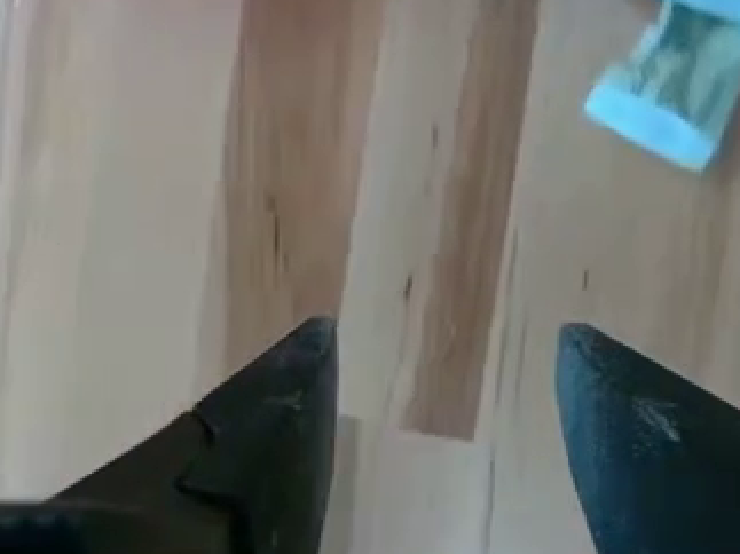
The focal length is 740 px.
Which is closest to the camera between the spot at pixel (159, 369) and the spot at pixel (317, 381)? Closer: the spot at pixel (317, 381)
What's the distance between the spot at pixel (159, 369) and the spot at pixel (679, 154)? roughly 16.5 cm
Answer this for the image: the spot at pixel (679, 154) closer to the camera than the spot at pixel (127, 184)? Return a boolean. True
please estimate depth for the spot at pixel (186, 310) The depth is 23.1 cm.
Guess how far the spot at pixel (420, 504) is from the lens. I'd say 21.8 cm.
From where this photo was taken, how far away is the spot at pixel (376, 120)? The camera is 21.4 cm from the spot at pixel (376, 120).
